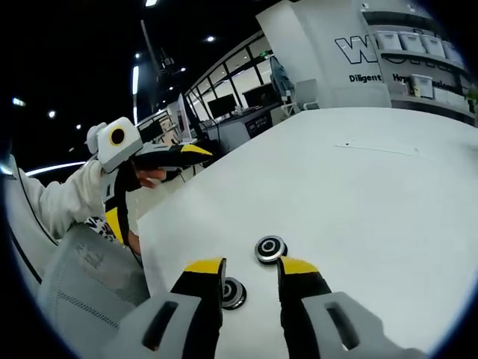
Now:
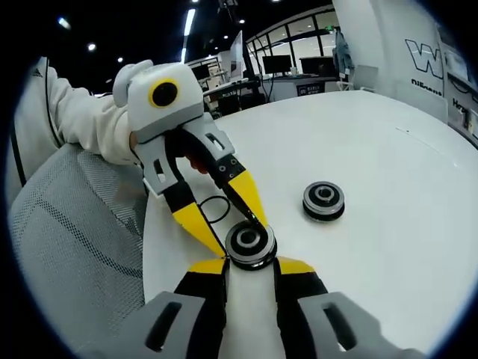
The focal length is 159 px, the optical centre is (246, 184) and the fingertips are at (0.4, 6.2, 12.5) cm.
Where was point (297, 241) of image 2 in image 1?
[258, 282]
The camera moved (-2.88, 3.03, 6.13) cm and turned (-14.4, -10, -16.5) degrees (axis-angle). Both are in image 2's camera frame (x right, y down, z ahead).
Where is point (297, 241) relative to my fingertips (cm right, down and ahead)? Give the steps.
Match in image 1: (258, 282)
Lens distortion: too large to triangulate
Depth by eye: about 13.1 cm
Right of the camera: about 4.6 cm
Down from the camera: about 5.1 cm
Offset = (right, down, depth) - fingertips = (4.6, 5.1, 13.1) - (0.4, 6.2, 12.5) = (4.2, -1.1, 0.6) cm
Is that point where the fingertips would close? maybe
